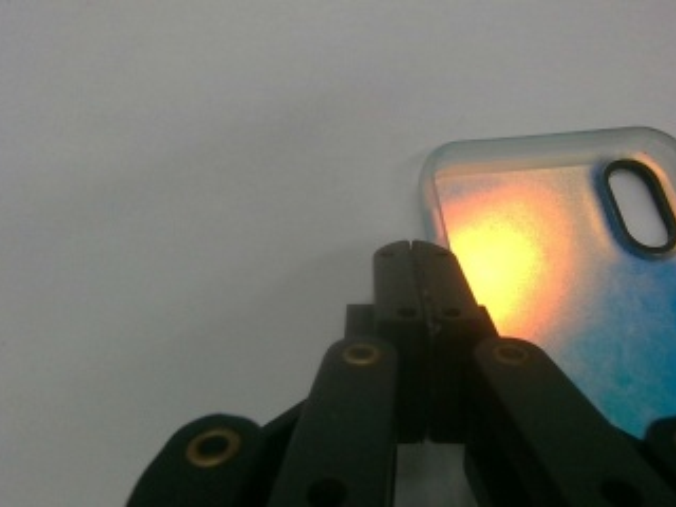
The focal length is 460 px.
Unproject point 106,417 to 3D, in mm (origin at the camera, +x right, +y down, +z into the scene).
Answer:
(-52, 37, 106)

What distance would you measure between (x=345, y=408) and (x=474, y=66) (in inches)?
5.19

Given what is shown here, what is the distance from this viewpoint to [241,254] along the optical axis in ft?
0.402

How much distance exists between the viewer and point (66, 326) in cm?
11.6

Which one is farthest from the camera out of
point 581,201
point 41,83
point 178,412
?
point 41,83

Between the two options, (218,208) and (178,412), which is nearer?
(178,412)

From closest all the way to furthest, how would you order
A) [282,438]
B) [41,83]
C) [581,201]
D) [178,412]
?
[282,438] → [178,412] → [581,201] → [41,83]

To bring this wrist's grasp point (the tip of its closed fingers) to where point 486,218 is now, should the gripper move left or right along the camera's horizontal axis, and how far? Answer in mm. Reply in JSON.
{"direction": "right", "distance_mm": 25}

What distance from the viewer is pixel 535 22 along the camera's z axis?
15.9 centimetres

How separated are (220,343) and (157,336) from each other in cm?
1.6

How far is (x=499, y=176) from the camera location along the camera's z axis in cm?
13.1

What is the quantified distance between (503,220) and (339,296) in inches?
1.99

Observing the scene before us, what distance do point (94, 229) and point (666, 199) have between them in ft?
0.525

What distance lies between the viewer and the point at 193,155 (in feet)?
0.448

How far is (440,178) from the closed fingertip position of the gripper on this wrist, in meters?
0.037

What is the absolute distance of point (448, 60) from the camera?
0.497 ft

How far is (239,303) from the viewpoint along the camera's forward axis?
11.7 centimetres

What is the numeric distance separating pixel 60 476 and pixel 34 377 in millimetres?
24

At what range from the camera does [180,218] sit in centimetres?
12.8

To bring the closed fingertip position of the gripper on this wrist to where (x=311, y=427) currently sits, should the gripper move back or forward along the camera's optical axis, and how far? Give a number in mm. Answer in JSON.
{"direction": "back", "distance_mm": 59}

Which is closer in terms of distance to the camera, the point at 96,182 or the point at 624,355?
the point at 624,355

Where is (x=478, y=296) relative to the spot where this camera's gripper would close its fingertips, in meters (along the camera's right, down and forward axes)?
(0.019, 0.003, 0.003)

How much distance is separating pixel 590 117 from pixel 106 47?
0.159 m

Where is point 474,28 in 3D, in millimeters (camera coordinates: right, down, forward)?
(48, -79, 158)

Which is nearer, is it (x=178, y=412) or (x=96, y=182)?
(x=178, y=412)

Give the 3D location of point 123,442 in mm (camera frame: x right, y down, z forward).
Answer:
(-47, 42, 104)

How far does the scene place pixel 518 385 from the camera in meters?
0.059
